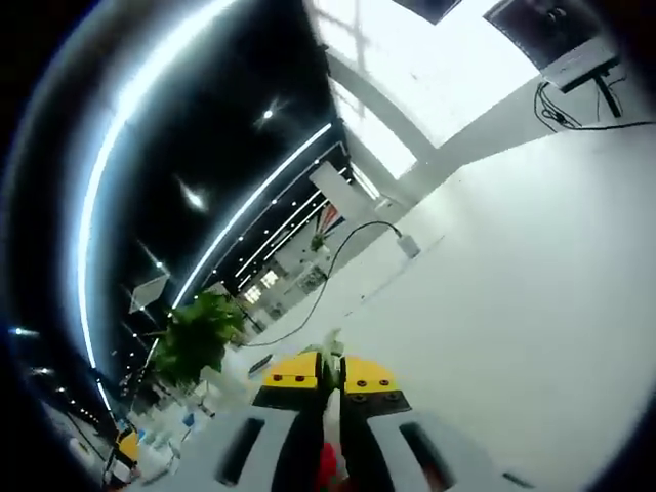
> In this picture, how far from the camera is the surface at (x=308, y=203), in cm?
565.0 centimetres.
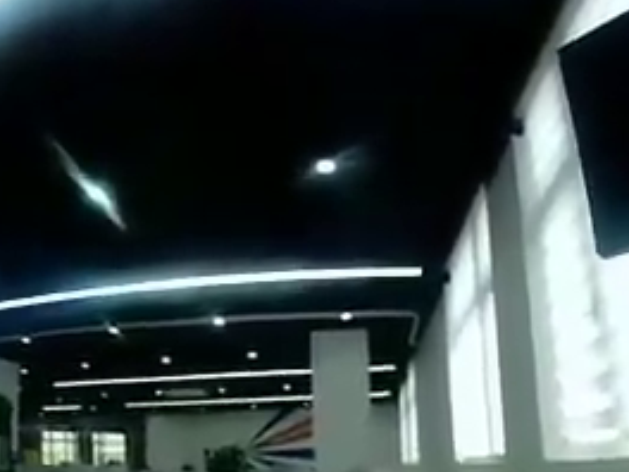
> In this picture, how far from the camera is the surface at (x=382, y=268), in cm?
446.6 centimetres.
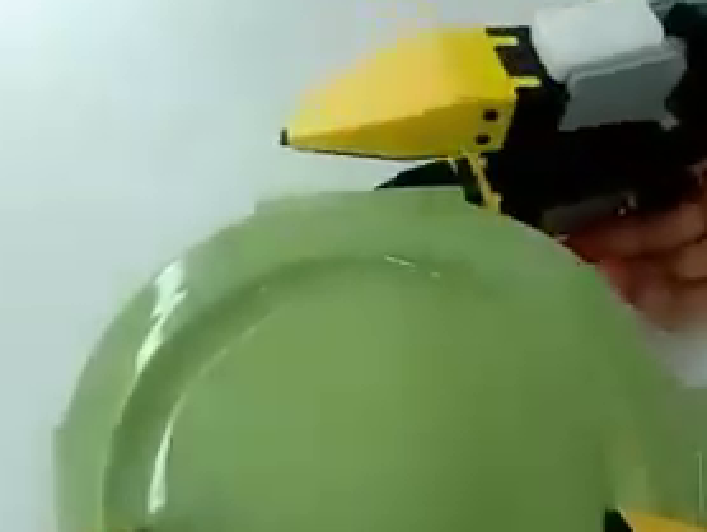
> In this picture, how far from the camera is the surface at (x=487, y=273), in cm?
12.3 centimetres.
